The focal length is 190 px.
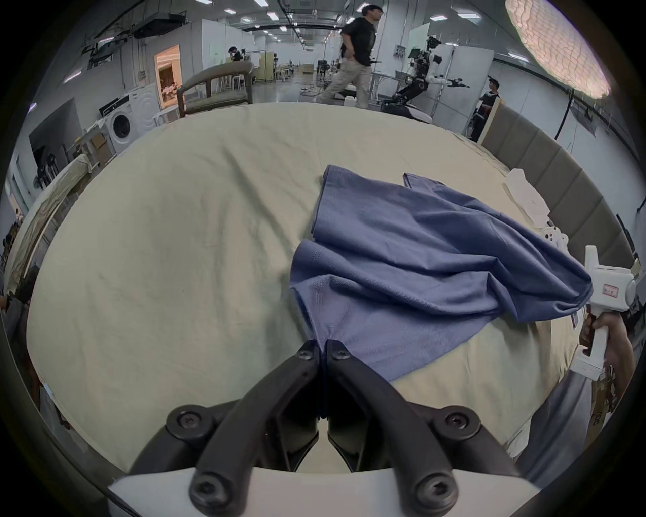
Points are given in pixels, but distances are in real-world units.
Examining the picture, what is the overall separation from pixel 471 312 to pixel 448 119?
3457 mm

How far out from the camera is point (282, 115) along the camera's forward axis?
1.690ft

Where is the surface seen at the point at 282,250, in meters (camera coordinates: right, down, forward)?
(-0.045, -0.010, 0.209)

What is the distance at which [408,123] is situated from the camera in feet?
2.171

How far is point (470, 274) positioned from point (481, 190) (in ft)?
1.274

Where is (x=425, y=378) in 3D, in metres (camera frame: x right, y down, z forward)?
(0.098, 0.115, 0.144)

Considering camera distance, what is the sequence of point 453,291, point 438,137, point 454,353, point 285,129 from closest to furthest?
point 454,353, point 453,291, point 285,129, point 438,137

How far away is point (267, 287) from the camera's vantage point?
0.605 feet

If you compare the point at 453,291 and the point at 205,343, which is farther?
the point at 453,291

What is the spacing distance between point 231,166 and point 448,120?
3.435 metres

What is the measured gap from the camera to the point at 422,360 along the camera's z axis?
0.491 ft

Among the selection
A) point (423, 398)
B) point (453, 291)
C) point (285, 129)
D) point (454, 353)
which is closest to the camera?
point (423, 398)

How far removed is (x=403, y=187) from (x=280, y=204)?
0.621ft

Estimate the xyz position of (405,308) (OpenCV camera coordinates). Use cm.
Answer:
(8.2, 5.0, 17.6)

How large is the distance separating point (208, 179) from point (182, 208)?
75 millimetres

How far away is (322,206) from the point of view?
0.245m

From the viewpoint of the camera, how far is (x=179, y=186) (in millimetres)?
267

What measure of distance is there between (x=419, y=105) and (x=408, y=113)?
1.660 metres

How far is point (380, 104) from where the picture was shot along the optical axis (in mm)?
2927

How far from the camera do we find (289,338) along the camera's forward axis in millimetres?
160

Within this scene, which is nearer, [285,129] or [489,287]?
[489,287]

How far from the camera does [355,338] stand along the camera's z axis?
15.5 cm

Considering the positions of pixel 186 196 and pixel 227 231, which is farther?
pixel 186 196
